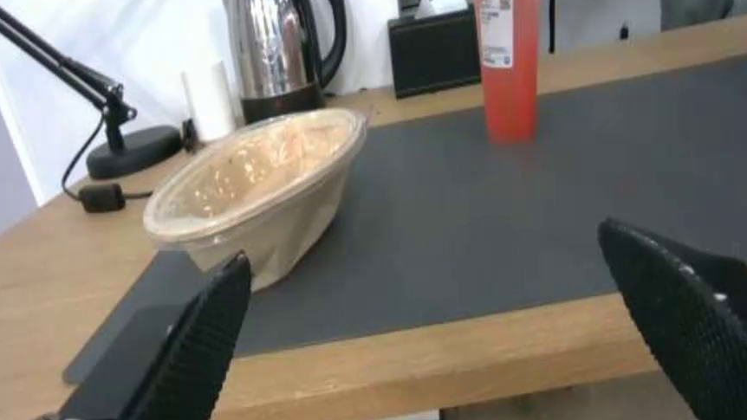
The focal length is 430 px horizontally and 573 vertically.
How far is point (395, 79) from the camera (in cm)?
73.6
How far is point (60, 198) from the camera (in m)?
0.63
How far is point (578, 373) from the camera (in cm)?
23.4
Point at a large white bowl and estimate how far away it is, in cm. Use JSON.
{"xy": [253, 207], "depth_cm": 26.8}
